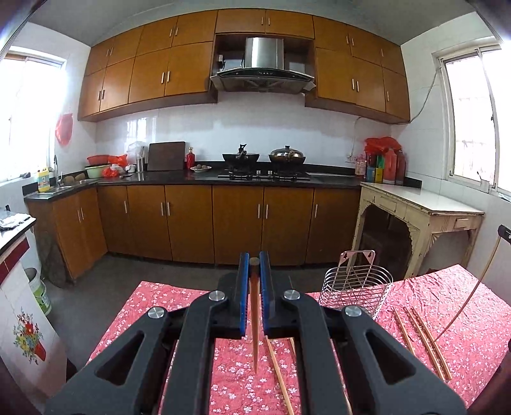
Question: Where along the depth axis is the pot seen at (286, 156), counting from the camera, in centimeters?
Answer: Somewhere near 154.4 centimeters.

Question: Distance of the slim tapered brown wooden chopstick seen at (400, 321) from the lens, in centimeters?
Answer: The slim tapered brown wooden chopstick seen at (400, 321) sits about 31.5 centimeters away.

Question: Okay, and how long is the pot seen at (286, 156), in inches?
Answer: It's about 11.4 inches long.

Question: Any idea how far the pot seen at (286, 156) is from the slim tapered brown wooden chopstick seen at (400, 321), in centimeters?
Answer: My estimate is 141.1 centimeters.

